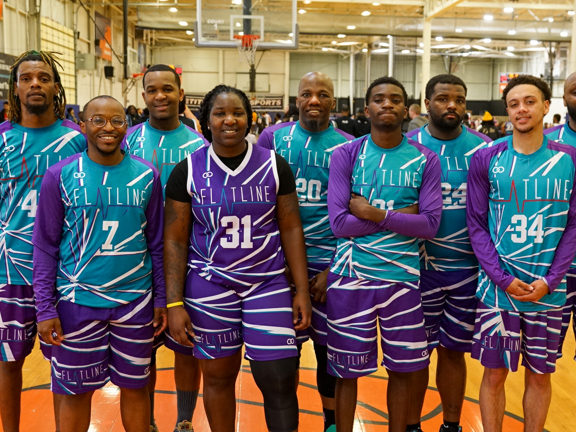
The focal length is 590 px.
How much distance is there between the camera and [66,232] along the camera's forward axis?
2358 millimetres

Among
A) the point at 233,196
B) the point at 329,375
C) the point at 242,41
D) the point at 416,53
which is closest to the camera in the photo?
the point at 233,196

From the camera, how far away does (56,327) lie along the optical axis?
2310mm

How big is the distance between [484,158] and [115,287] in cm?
163

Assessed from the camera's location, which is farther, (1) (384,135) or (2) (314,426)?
(2) (314,426)

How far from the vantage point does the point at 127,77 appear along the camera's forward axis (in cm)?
2231

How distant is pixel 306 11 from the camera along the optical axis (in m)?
19.1

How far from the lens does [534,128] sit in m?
2.49

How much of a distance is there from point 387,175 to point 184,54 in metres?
28.0

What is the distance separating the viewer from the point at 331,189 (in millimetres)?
2569

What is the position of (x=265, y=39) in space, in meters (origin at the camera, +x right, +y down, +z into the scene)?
(-0.38, -3.00, 10.10)

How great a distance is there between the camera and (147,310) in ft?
7.87

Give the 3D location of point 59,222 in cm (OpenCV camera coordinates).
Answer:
(-89, 3, 233)

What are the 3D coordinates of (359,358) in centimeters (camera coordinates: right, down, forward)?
(31, 61, 251)

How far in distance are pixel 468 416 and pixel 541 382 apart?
836 mm

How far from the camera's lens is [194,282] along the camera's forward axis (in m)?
2.41

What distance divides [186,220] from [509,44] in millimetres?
27923

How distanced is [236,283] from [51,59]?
140cm

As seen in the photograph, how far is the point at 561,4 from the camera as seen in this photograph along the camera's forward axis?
17.4 metres

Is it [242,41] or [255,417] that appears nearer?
[255,417]

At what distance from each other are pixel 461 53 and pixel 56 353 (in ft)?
95.3

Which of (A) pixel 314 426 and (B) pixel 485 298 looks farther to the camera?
(A) pixel 314 426

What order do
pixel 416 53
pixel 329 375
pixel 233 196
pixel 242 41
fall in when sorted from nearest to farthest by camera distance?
1. pixel 233 196
2. pixel 329 375
3. pixel 242 41
4. pixel 416 53
